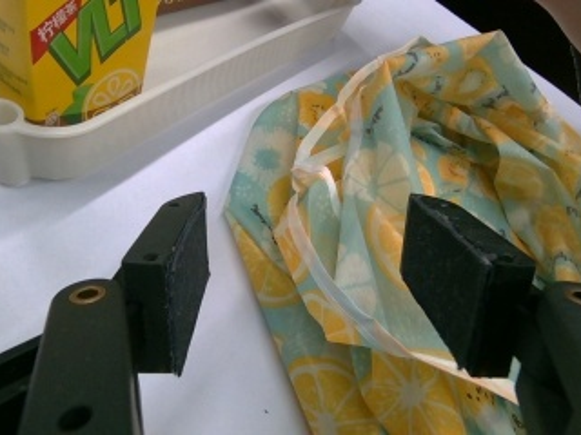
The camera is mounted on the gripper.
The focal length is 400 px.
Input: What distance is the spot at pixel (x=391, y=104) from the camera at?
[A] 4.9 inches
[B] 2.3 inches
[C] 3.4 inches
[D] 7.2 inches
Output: D
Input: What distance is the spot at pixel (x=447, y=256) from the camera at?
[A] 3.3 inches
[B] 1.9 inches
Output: A
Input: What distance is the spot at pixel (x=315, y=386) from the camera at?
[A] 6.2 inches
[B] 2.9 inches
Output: A
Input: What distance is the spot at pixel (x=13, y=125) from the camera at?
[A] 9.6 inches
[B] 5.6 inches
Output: B
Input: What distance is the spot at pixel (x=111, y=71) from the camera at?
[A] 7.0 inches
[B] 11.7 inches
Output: A
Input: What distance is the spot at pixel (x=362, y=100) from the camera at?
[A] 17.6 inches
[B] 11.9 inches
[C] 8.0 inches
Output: C
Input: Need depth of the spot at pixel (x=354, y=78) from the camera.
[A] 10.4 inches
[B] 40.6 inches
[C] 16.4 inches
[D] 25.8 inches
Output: A
